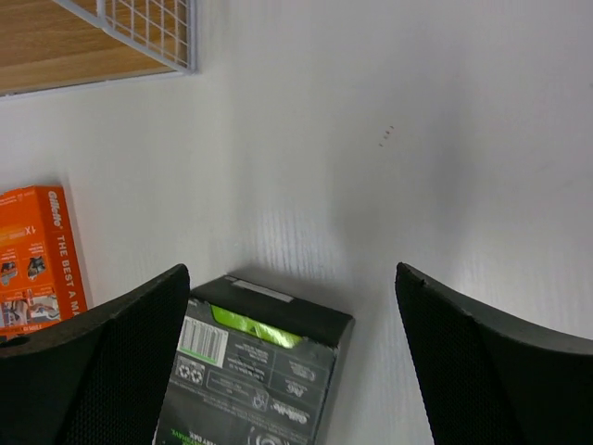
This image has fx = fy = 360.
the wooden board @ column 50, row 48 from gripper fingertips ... 28.1 cm
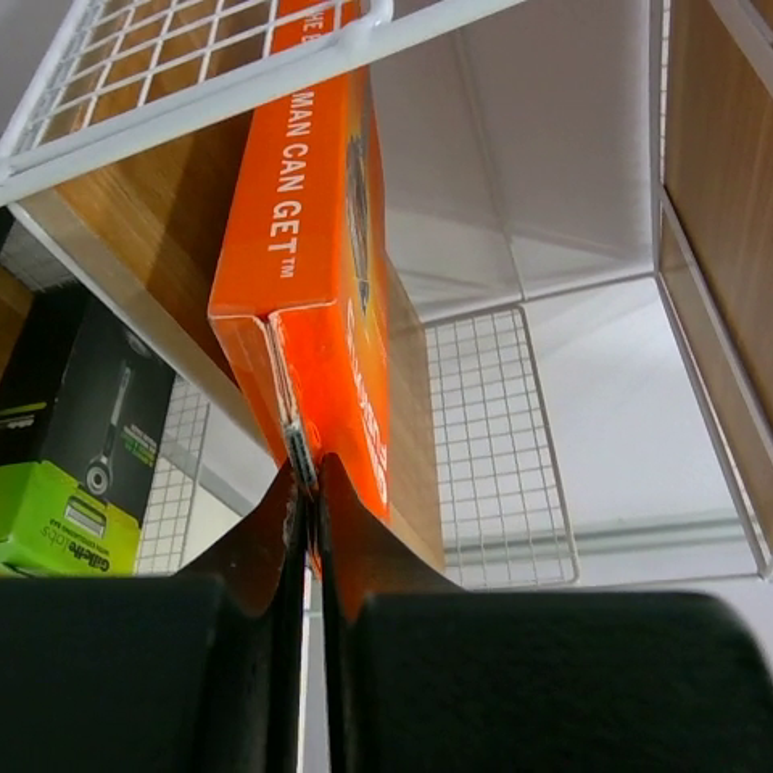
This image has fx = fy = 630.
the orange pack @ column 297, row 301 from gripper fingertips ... 5.0 cm
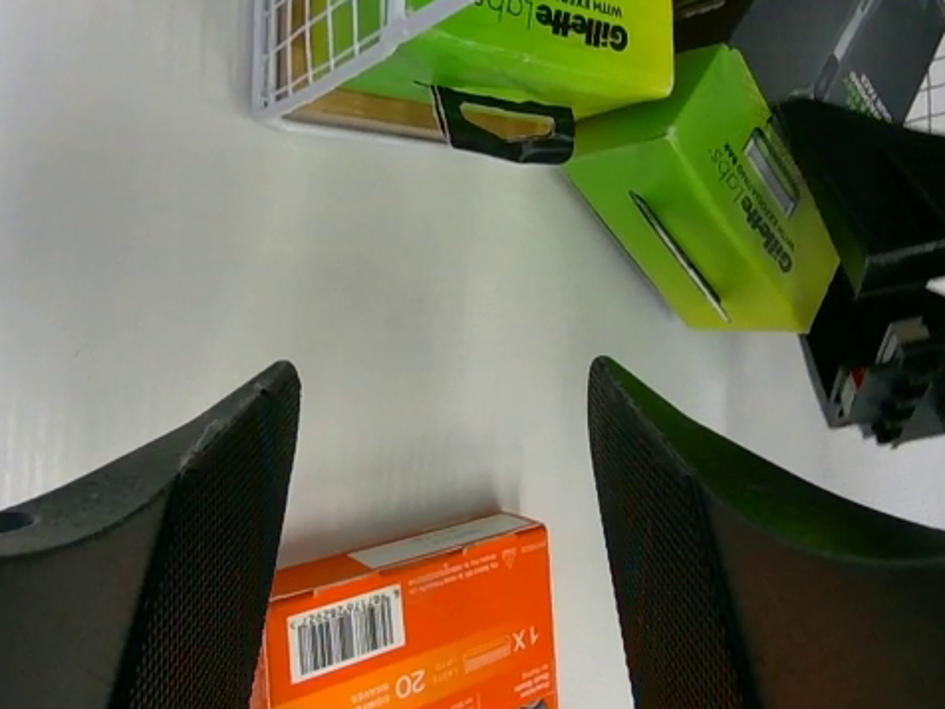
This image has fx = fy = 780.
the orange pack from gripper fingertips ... 11.6 cm
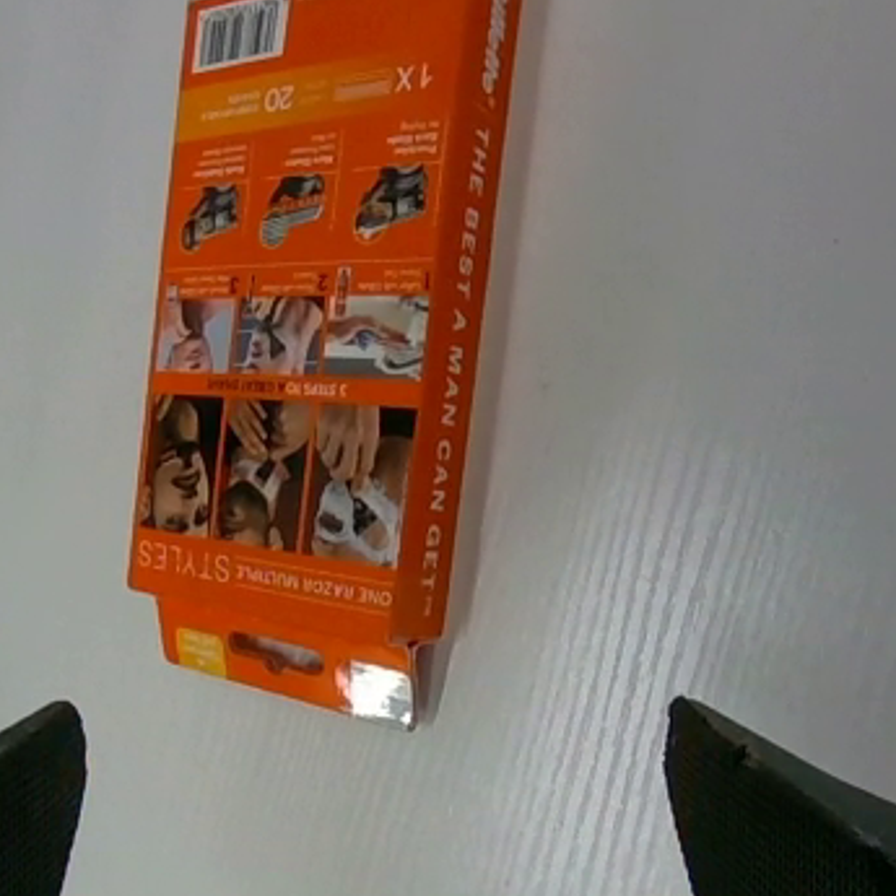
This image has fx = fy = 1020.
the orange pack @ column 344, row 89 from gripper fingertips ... 18.5 cm
